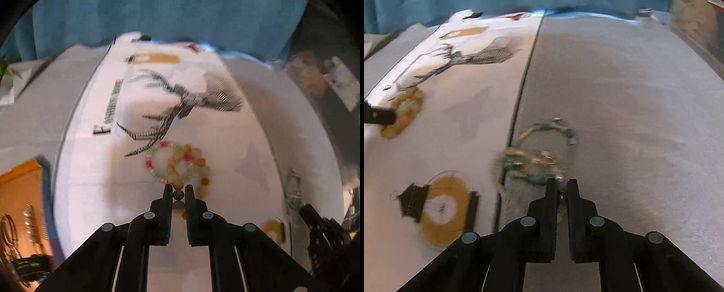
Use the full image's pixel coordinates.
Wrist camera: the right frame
Out of point 675,132 and point 529,8, the one further from the camera is point 529,8.
Point 397,121 sits 17.5 cm from the camera.
Of the two, point 534,255 and the grey cloth at pixel 637,126, the one nearest the camera is point 534,255.
From the camera's viewpoint, the closer of point 692,63 and point 478,149 is point 478,149.
From the lens, point 534,62 is about 24.1 cm away.
The estimated distance from the grey cloth at pixel 637,126 to point 692,63 is 23.3 cm.
Point 529,8 lies at a distance from point 534,62 of about 30.7 cm.
